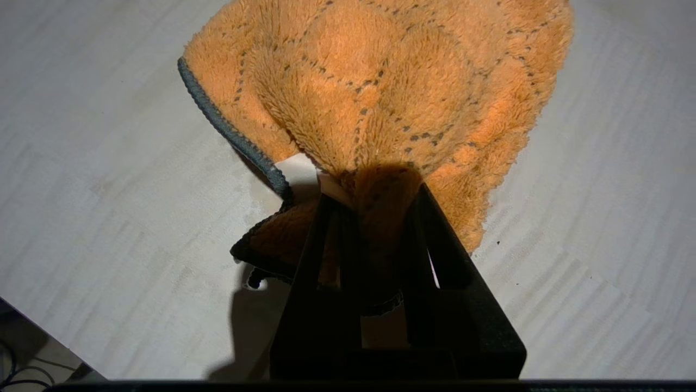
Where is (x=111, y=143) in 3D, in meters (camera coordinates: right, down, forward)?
(-0.130, -0.029, 0.190)

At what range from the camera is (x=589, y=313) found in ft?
0.62

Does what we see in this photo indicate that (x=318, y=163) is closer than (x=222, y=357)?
Yes

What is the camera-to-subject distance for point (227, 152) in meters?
0.19

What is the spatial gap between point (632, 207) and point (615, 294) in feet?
0.16

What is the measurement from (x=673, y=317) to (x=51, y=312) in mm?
334

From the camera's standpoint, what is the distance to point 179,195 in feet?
0.62

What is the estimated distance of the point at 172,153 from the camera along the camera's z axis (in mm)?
190

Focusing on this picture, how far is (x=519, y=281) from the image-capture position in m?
0.19

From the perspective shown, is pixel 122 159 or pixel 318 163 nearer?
pixel 318 163

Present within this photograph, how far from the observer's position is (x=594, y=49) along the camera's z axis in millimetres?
202

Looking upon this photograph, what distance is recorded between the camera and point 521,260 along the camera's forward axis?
190mm

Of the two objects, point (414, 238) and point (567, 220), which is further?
point (567, 220)

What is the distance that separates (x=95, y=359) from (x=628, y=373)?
11.08 inches

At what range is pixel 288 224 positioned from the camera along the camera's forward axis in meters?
0.12

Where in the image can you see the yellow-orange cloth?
[380,92]

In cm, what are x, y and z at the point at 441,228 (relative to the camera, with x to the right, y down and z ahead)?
(2.5, 0.9, 9.6)
